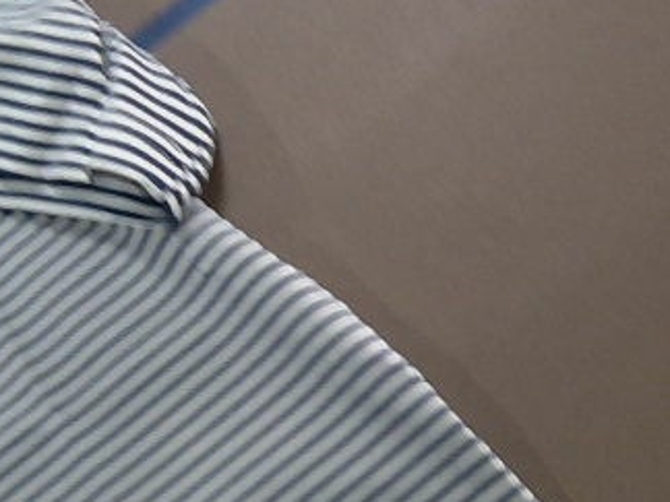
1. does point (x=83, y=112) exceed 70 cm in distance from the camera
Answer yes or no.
no
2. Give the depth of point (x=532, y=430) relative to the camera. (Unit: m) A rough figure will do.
0.29 m
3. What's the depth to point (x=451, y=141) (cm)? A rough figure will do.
32 cm
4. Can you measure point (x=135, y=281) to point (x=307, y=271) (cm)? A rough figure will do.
6 cm
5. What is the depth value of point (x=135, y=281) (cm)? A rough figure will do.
33 cm
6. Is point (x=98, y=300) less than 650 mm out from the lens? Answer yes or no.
yes
